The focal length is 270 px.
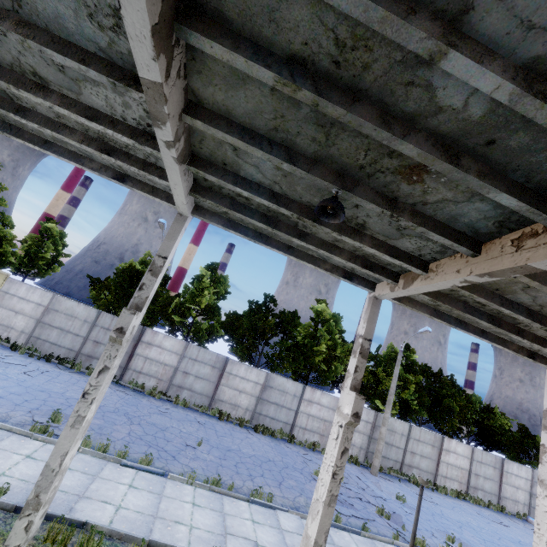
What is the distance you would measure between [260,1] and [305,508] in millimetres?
14546

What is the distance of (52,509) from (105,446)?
3587 millimetres

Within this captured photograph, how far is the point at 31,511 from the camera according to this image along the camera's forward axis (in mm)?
5285

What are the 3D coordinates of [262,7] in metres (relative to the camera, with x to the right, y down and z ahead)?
(-0.11, -2.86, 2.94)

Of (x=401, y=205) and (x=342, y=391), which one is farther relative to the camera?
(x=342, y=391)

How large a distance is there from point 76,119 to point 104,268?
8326 centimetres

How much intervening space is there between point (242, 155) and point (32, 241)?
3733 centimetres

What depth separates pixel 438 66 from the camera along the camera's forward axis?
2.90m

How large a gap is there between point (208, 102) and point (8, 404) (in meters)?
13.1

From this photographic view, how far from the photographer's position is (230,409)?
18.8 metres

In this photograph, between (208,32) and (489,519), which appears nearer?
(208,32)

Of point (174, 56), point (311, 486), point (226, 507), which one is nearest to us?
point (174, 56)

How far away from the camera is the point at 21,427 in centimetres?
911

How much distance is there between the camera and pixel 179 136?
14.9 ft

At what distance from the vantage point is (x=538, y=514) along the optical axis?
321 inches

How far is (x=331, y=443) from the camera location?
7145 mm

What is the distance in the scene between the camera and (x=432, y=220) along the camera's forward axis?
4.91 meters

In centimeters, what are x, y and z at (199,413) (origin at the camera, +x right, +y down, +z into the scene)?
(-475, 898, 1758)

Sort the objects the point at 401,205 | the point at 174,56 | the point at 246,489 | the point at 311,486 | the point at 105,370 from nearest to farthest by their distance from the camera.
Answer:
the point at 174,56 < the point at 401,205 < the point at 105,370 < the point at 246,489 < the point at 311,486

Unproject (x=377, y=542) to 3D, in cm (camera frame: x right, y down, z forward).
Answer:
(390, 1010, 1027)

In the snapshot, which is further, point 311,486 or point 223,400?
point 223,400

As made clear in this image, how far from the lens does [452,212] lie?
4.67m

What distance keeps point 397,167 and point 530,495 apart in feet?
108
